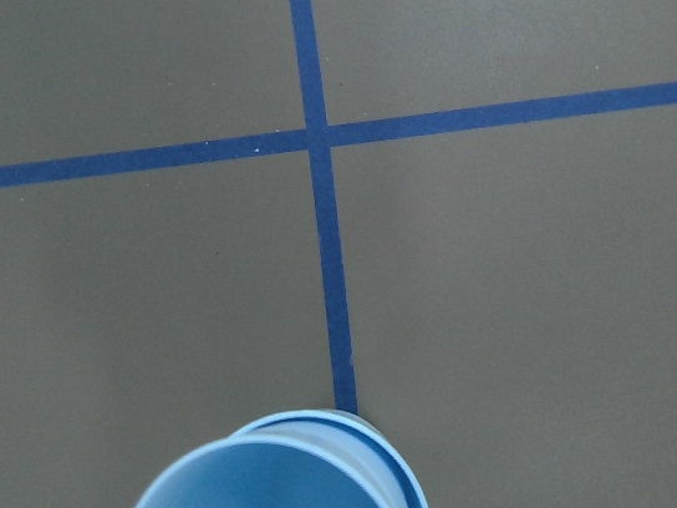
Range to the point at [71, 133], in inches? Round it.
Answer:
Roughly 11 in.
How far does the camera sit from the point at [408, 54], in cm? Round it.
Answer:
About 27 cm from the camera.
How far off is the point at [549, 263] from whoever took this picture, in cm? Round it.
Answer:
It's 26 cm away.
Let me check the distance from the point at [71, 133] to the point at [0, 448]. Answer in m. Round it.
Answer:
~0.15 m
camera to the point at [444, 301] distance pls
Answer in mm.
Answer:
Depth: 260 mm.
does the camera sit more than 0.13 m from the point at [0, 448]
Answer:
Yep.
